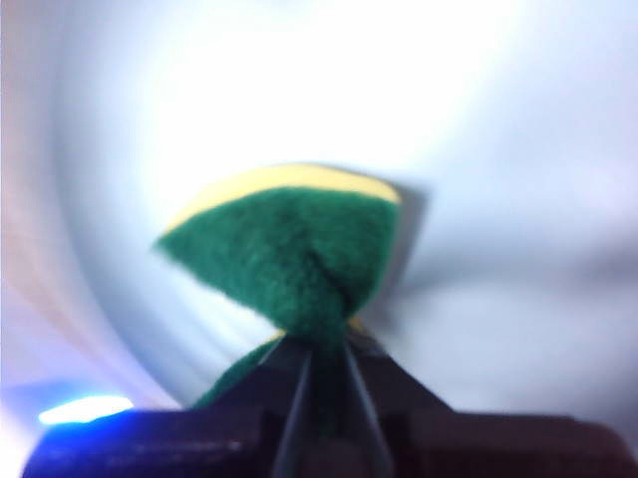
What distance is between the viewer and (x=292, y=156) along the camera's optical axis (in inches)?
5.96

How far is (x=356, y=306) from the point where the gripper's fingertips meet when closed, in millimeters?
20

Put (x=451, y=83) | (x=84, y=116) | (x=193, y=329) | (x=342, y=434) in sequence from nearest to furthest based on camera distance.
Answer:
(x=342, y=434)
(x=451, y=83)
(x=84, y=116)
(x=193, y=329)

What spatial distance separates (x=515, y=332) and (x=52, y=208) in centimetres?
18.6

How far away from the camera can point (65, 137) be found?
0.524ft

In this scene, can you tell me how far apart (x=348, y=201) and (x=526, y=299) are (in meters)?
0.074

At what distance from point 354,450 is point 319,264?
84mm

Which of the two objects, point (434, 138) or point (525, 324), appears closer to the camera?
point (434, 138)

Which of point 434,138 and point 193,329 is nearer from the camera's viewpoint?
point 434,138

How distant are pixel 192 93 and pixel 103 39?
3.2cm

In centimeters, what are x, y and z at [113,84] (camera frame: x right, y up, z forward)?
(-7.0, 5.0, 14.8)

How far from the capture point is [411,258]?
0.531 feet

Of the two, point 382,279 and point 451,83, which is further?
point 382,279

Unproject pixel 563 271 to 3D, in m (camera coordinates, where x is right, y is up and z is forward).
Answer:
(0.081, -0.012, 0.155)

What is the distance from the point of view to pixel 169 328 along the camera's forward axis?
0.637 feet

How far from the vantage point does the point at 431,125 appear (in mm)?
140

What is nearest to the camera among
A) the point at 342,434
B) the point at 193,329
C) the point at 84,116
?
the point at 342,434

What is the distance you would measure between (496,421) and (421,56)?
0.106 m

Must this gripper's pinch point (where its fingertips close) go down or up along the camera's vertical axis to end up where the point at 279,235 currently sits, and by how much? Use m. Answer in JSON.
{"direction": "up", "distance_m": 0.027}

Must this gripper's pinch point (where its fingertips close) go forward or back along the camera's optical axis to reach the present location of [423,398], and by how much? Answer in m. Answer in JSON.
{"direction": "back", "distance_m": 0.049}

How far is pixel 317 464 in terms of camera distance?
0.213ft

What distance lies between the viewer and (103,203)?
168 mm

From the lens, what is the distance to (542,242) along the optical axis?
0.152m

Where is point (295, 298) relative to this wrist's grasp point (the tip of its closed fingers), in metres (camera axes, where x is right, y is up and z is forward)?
(-0.009, 0.008, 0.000)

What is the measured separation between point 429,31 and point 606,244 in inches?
3.55

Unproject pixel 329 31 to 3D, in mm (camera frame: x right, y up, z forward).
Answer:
(1, 60, 131)

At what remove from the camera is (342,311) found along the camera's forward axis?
0.145 meters
